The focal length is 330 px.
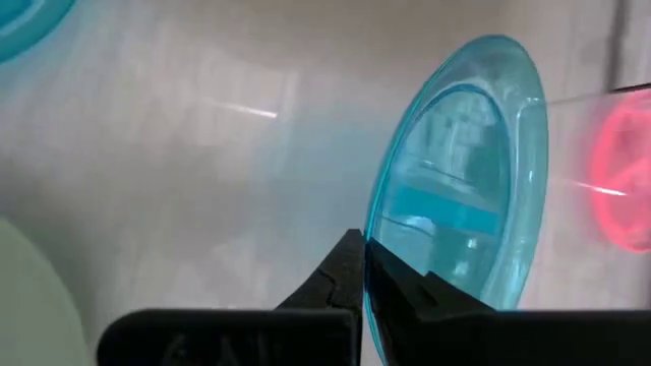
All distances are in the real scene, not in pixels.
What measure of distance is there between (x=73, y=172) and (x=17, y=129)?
0.092ft

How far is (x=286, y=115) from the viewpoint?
0.196m

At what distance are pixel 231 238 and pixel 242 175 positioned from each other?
36 millimetres

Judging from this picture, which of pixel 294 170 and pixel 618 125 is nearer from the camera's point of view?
pixel 294 170

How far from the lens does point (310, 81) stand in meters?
0.201

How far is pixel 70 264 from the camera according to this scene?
159 millimetres

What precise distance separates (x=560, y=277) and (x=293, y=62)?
0.310 metres

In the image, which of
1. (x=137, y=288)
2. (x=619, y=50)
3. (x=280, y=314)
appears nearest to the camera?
(x=280, y=314)

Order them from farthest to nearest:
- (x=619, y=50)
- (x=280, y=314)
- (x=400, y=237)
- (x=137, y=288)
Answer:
(x=619, y=50), (x=137, y=288), (x=400, y=237), (x=280, y=314)

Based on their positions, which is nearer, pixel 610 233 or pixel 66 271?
pixel 66 271

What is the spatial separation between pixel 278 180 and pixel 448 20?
0.170 meters

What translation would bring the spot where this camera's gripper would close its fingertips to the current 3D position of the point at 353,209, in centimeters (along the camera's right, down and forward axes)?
(0.7, -0.3, 10.8)

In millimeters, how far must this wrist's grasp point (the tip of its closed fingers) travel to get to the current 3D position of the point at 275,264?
103

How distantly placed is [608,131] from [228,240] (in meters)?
0.371

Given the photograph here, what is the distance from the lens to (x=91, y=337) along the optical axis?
6.46 inches

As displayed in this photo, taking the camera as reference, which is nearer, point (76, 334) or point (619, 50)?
point (76, 334)

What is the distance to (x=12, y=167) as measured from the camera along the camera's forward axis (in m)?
0.148

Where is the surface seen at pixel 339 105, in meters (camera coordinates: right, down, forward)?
(0.008, -0.051, 0.209)

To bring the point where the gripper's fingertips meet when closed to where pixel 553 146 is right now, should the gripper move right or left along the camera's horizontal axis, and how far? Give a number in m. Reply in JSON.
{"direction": "right", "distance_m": 0.192}

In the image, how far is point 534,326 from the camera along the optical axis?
3.5 centimetres

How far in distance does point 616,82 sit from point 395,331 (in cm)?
39.3

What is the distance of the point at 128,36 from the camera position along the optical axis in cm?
16.2

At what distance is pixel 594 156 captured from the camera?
0.317m

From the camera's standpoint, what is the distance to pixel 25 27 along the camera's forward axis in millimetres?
146

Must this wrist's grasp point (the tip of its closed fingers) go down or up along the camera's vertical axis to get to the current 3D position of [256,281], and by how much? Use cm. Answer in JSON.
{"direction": "down", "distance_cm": 3.8}

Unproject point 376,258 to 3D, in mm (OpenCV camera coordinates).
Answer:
(13, 19, 85)

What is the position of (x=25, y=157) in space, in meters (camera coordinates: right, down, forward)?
(-0.138, -0.013, 0.150)
